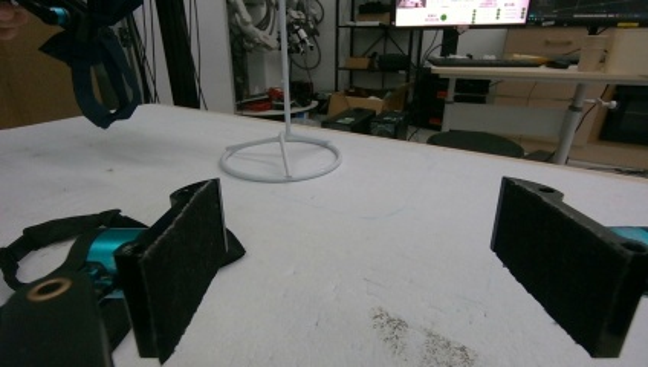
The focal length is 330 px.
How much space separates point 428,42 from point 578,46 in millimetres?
1230

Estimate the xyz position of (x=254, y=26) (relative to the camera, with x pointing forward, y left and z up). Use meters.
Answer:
(2.755, 0.575, 1.310)

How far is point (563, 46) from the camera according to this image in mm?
2004

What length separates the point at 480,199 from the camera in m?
0.29

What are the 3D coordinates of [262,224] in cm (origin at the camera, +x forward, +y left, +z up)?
(25.6, 4.7, -3.1)

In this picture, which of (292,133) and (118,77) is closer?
(118,77)

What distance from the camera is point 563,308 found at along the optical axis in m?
0.08

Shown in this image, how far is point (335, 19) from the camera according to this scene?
10.198 ft

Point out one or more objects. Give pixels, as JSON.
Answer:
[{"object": "held tie", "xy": [95, 64]}]

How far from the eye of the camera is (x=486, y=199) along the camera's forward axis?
0.29 m

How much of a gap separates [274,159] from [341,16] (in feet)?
10.44

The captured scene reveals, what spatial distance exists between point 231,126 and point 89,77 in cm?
21.0

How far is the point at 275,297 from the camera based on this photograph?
185 millimetres

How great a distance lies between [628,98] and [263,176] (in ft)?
8.24

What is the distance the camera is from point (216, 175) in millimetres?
343

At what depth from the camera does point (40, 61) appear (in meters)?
1.65

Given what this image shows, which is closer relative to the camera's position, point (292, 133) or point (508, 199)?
point (508, 199)

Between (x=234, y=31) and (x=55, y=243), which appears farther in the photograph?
(x=234, y=31)
